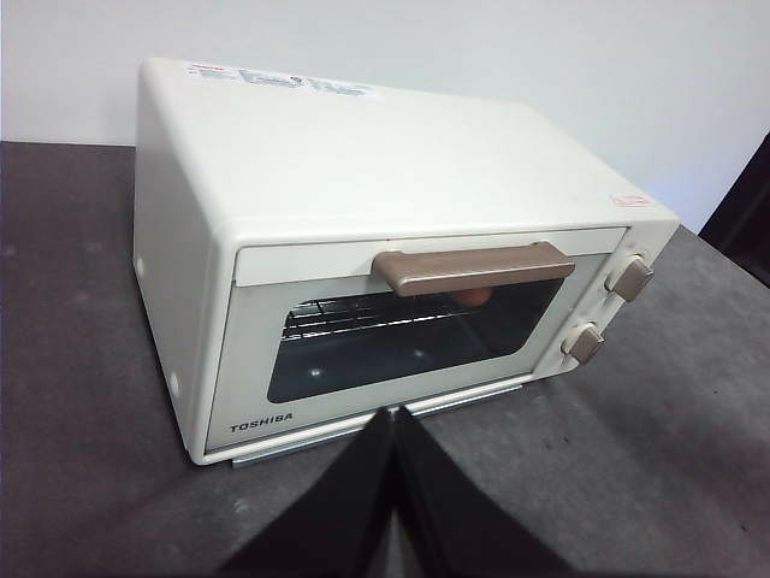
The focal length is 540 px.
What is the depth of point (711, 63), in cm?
109.2
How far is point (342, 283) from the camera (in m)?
0.30
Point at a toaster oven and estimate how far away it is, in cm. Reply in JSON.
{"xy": [354, 249], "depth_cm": 28.3}
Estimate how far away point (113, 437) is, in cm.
37.6
